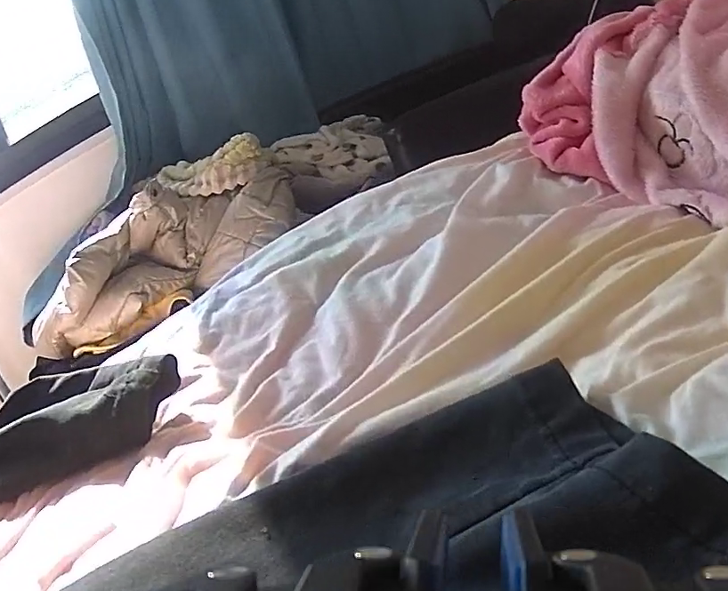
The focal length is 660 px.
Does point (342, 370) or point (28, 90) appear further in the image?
point (28, 90)

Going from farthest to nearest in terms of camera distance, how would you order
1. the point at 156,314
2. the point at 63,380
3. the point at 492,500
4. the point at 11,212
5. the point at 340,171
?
the point at 11,212, the point at 340,171, the point at 156,314, the point at 63,380, the point at 492,500

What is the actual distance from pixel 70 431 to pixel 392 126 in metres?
0.842

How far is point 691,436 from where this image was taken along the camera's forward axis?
293 millimetres

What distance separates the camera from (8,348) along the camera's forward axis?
1635mm

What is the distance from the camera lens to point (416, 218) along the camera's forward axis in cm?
66.6

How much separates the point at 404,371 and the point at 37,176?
5.094ft

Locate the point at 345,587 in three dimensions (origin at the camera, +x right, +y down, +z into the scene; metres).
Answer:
(-0.003, 0.039, 0.083)

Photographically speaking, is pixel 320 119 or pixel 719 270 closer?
pixel 719 270

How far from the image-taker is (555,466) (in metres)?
0.307

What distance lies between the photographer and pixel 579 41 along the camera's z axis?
2.158 feet

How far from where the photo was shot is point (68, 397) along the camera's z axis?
583 mm

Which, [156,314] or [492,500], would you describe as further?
[156,314]

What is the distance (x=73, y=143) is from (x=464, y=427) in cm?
166.2

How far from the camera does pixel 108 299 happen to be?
1233 millimetres

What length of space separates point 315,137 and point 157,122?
0.434 meters

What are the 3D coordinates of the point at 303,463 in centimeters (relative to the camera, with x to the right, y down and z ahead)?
(-3.8, 10.1, 39.6)

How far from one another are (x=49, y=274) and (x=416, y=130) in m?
0.988

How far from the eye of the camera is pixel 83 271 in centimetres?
122.3

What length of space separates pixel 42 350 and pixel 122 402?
2.955 ft

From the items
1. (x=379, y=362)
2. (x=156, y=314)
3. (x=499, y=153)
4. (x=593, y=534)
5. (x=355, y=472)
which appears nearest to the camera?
(x=593, y=534)

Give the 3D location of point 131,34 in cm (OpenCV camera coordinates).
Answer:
(-60.2, -66.3, 152.1)

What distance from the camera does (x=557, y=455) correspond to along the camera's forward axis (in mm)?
314
